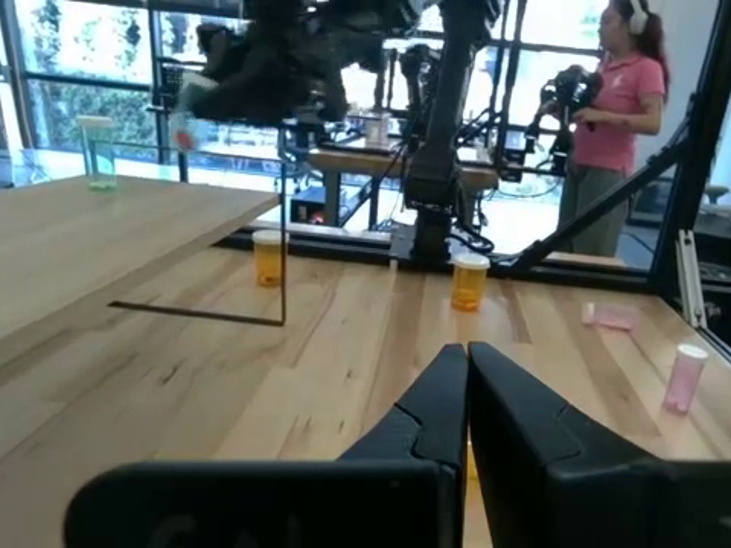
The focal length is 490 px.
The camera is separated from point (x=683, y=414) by 42.6cm.
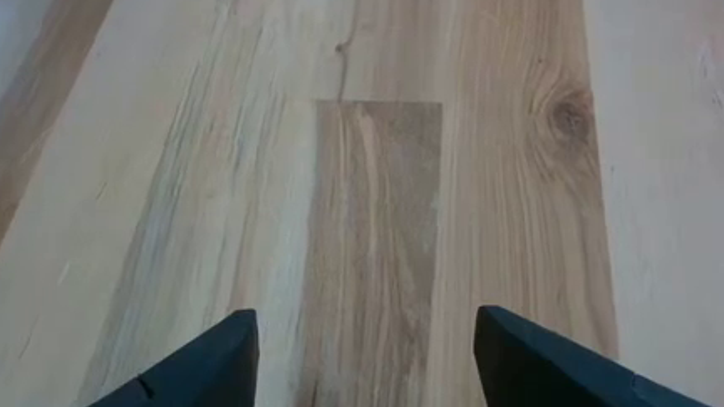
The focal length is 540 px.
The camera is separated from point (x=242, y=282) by 14.5cm.
